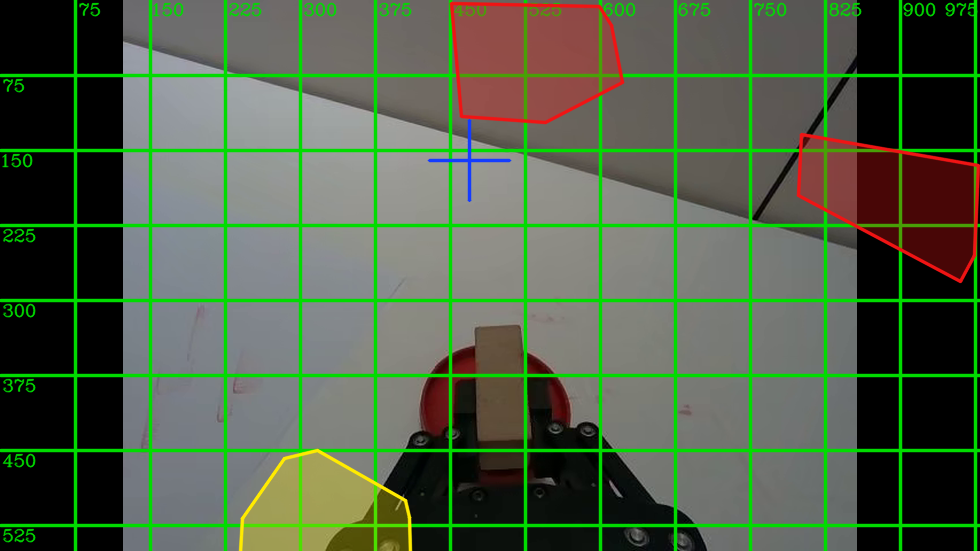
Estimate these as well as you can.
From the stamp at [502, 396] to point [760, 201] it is 318 mm.
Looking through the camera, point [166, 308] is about 231 mm away.
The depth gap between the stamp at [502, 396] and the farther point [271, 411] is 39 mm.
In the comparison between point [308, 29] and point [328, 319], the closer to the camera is point [328, 319].
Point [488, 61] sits 366 mm from the camera.
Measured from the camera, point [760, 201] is 367 mm away.
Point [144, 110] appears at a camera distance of 361 mm.
